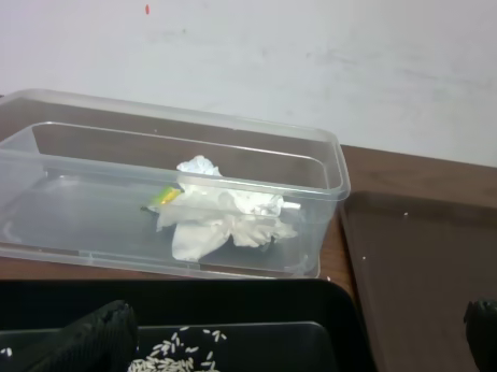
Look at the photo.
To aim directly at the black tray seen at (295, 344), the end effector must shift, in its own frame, down.
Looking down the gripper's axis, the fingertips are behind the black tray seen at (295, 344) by 0.120 m.
